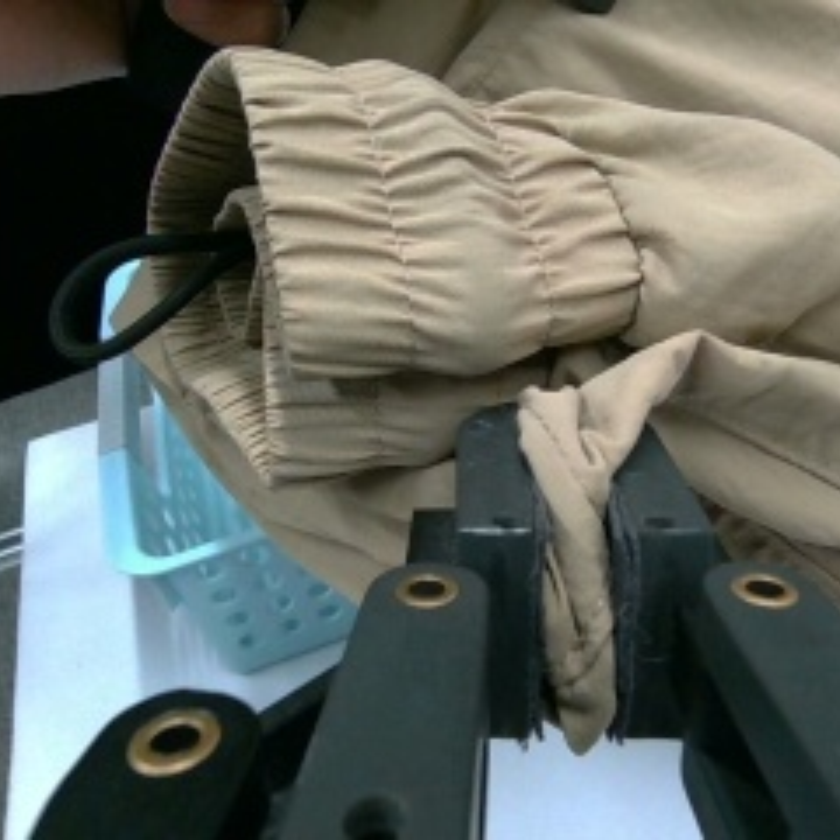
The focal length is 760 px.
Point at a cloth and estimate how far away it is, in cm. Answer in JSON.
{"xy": [624, 218], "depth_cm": 11.1}
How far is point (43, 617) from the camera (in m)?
0.327
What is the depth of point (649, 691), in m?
0.080
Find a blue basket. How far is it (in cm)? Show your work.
Location: (257, 589)
Opposite edges: (98, 435), (295, 654)
Apparent span = sqrt((295 - 98)^2 + (654 - 435)^2) = 295 px
True span ≈ 11.1 cm
Depth = focal length * true span / apparent span = 760 * 11.1 / 295 = 28.6 cm
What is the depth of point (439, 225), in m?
0.098
